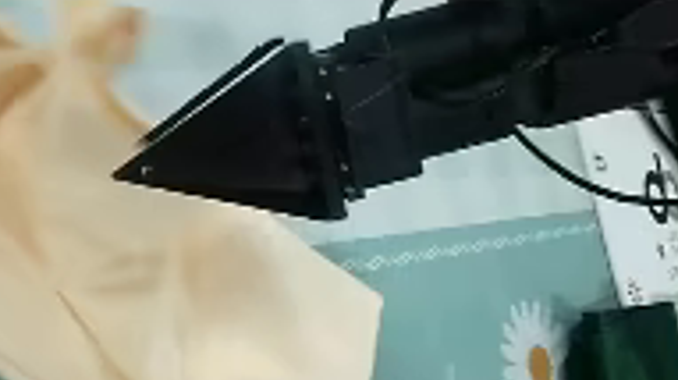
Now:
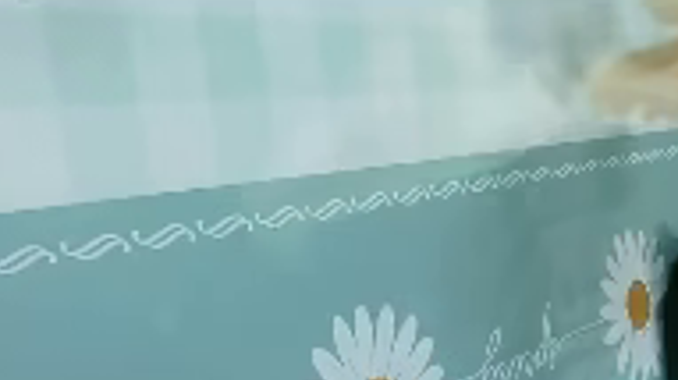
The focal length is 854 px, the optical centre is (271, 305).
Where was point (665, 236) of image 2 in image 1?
[561, 306]
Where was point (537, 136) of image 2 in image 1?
[427, 222]
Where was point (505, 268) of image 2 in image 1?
[405, 335]
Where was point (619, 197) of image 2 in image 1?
[511, 272]
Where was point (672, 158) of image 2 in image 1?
[560, 238]
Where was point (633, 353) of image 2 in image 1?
out of view
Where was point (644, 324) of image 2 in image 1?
out of view
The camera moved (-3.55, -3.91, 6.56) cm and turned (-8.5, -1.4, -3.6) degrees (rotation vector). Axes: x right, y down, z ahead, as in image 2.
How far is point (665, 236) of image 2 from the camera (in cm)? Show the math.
In image 1: (561, 306)
Lens distortion: small
With the camera's turn undone = (561, 306) rotated by (8.5, 1.4, 3.6) degrees = (591, 197)
Shift in x = 591 - 665 = -74 px
Pixels from centre = 591 - 271 = 320 px
Depth = (focal length * move right - pixels from centre * move ahead) / shift = (854 * (-3.55) - 320 * 6.56) / (-74) = (-3031.7 - 2099.2) / (-74) = -5130.9 / (-74) = 69.3 cm
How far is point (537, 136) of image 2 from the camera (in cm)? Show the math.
In image 1: (427, 222)
Lens distortion: small
With the camera's turn undone = (427, 222) rotated by (8.5, 1.4, 3.6) degrees = (462, 102)
Shift in x = 462 - 537 = -75 px
Pixels from centre = 462 - 271 = 191 px
Depth = (focal length * move right - pixels from centre * move ahead) / shift = (854 * (-3.55) - 191 * 6.56) / (-75) = (-3031.7 - 1252.96) / (-75) = -4284.66 / (-75) = 57.1 cm
